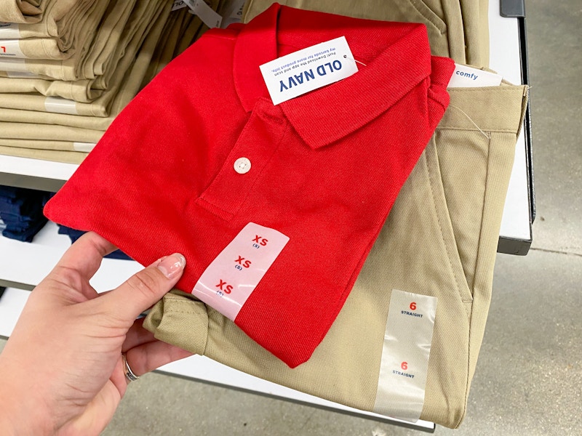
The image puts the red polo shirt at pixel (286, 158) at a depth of 44.4 cm.
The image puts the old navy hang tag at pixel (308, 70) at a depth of 46.0 cm.
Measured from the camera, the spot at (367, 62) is 46.5 cm away.
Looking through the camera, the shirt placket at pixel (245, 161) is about 44.1 cm away.
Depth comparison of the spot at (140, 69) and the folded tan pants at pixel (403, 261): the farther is the spot at (140, 69).
